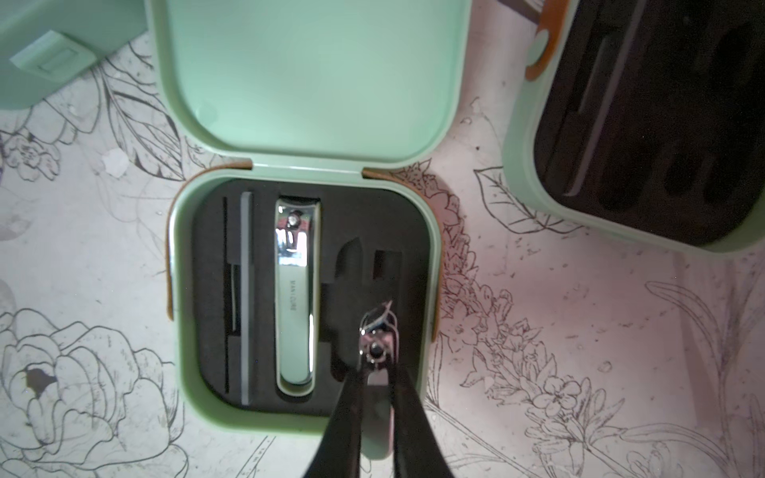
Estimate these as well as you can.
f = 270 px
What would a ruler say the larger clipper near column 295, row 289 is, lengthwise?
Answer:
approximately 8.4cm
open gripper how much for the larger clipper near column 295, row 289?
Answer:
approximately 1.9cm
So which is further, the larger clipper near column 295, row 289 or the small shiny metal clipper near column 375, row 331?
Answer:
the larger clipper
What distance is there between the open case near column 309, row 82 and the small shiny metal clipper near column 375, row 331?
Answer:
approximately 8.5cm
